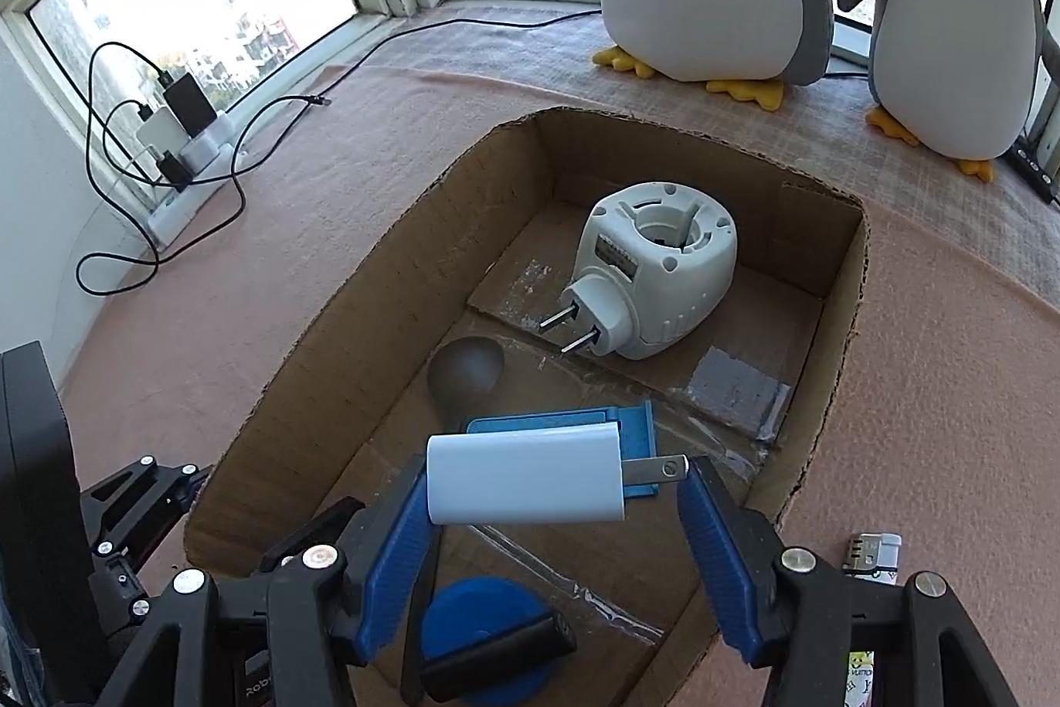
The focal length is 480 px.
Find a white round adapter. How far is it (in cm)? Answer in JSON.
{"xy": [659, 276], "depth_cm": 15.4}
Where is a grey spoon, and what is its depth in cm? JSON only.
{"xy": [467, 372], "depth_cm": 21.1}
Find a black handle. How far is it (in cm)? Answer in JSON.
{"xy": [490, 643], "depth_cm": 12.6}
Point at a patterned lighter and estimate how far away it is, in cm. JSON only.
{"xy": [874, 553], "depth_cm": 13.7}
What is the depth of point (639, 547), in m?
0.163
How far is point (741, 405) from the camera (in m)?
0.179
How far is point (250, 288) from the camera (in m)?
0.289
